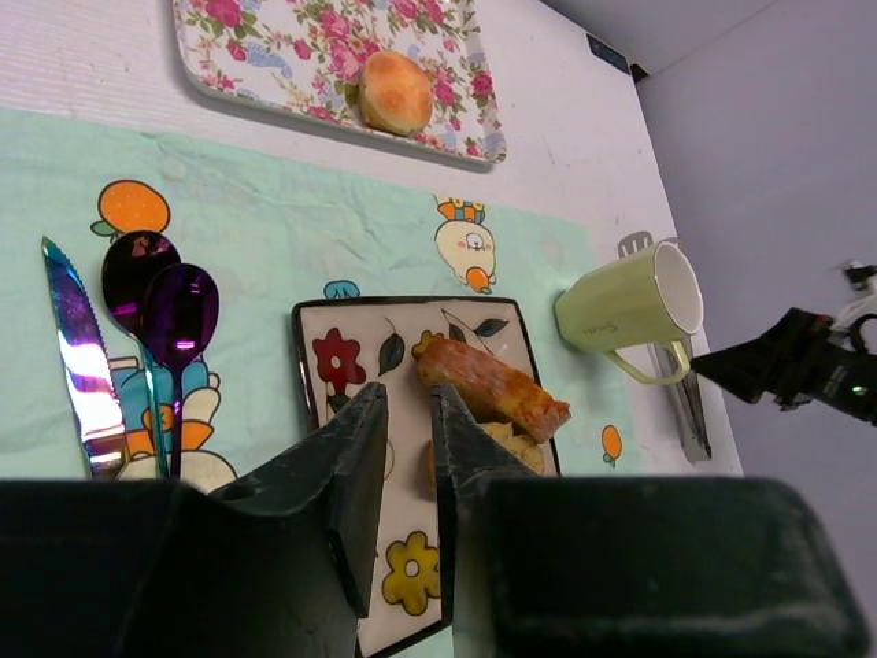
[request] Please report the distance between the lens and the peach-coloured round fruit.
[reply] ~399mm
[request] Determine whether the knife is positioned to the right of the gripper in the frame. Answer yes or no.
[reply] no
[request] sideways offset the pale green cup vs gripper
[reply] 169mm to the right
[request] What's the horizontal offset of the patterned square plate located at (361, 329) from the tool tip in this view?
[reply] 40mm to the left
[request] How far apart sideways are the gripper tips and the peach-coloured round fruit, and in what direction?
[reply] 22mm to the left
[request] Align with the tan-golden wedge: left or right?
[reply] right
